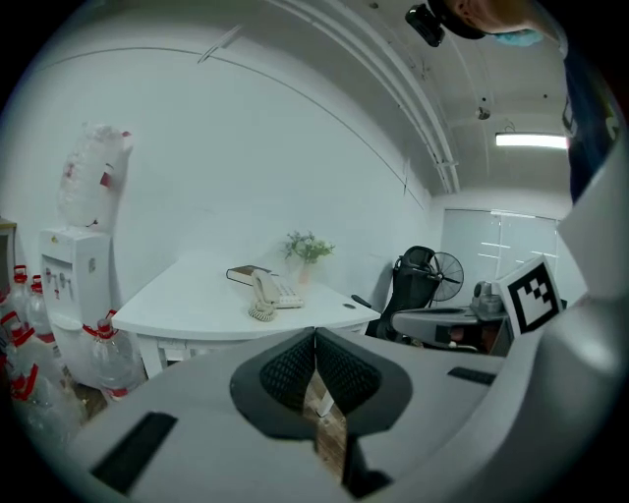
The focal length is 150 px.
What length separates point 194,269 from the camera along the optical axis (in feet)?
1.972

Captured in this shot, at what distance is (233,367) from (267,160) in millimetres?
1027

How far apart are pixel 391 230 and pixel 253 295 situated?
1.714 m

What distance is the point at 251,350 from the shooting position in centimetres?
7.3

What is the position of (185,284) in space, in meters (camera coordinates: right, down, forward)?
(-0.457, 0.114, 0.432)

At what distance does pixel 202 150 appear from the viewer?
2.018 feet

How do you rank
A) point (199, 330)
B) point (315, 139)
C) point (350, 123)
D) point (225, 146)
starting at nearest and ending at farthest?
point (199, 330)
point (225, 146)
point (315, 139)
point (350, 123)

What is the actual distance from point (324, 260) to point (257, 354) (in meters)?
1.112

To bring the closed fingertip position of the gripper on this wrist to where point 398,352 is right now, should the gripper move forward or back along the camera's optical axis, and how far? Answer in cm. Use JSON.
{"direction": "back", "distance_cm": 4.7}

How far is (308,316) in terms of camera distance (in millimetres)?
480

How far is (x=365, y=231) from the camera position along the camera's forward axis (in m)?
1.405

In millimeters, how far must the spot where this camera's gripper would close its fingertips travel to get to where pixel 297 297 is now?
456

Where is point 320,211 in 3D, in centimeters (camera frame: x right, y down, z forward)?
(6.0, -30.7, 109.1)

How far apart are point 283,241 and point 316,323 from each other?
0.635m

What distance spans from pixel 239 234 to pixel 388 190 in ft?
5.426

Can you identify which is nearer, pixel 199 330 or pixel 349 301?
pixel 199 330

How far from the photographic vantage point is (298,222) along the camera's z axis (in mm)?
1002

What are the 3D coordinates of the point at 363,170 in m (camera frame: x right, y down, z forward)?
(0.489, -0.801, 1.301)

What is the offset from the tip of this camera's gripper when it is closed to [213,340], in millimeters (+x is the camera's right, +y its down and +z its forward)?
(-230, 144, 159)

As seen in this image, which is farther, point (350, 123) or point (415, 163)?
point (415, 163)

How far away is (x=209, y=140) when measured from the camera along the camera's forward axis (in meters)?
0.622

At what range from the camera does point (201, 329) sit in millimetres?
260

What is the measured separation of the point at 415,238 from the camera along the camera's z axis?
2.129m

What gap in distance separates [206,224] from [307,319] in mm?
710

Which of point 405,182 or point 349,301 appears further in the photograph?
point 405,182

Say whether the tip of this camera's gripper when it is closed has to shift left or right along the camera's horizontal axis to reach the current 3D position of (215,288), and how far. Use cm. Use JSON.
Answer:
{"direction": "left", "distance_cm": 37.1}

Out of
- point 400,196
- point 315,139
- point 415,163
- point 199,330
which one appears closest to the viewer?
point 199,330
